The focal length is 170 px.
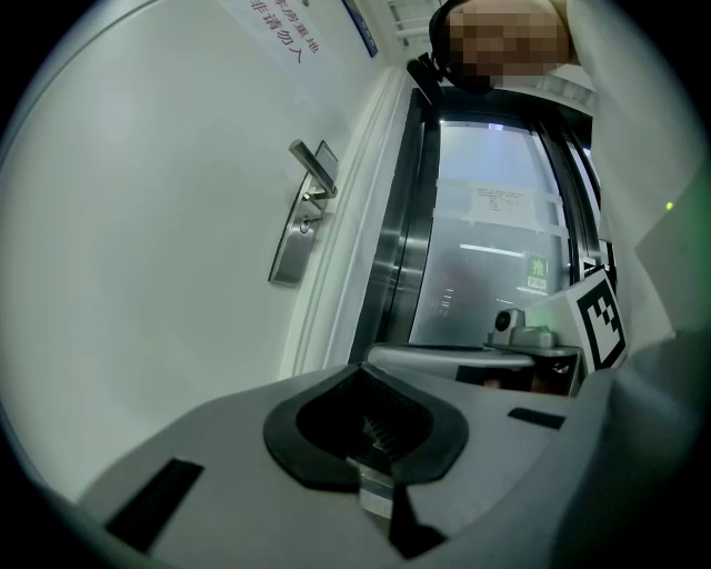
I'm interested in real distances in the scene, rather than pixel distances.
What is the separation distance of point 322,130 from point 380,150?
23.7cm

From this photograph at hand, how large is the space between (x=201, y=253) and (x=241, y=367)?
0.20 meters

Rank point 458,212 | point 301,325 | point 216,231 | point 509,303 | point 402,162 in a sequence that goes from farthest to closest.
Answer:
point 402,162, point 458,212, point 509,303, point 301,325, point 216,231

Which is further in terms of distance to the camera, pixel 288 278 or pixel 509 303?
pixel 509 303

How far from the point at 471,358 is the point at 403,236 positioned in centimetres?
72.0

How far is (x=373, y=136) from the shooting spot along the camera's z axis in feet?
1.41

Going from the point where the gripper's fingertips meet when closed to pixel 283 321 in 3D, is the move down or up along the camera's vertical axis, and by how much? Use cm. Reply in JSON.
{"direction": "down", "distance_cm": 2.7}

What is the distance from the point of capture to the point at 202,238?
0.17 meters

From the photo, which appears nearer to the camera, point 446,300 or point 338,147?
point 338,147

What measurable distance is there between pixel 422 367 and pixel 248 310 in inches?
10.76

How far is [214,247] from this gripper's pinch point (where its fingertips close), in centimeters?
23.7

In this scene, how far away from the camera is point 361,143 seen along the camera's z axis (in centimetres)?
39.6

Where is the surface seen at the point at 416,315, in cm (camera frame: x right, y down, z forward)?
(25.2, 13.6, 67.5)

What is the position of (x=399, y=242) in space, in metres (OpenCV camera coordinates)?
(0.194, -0.178, 0.725)

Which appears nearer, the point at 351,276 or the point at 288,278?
the point at 288,278

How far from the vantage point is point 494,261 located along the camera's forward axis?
57.0 cm

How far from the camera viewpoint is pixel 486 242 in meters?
0.59

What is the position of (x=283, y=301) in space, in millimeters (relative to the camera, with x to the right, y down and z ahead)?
(-144, 38, 318)

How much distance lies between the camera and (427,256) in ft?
2.27

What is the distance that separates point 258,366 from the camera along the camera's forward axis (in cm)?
27.8

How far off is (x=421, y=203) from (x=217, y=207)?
2.643 feet

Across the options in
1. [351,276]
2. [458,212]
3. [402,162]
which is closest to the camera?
[351,276]

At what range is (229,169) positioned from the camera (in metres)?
0.17

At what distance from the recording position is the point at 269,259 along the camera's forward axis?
273 mm

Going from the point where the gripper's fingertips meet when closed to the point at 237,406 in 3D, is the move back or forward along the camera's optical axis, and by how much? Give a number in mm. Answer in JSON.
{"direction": "back", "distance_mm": 58}

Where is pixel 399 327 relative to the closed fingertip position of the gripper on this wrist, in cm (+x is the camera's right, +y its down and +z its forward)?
(17.5, 13.5, 57.2)

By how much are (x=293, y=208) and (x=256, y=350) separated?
277 mm
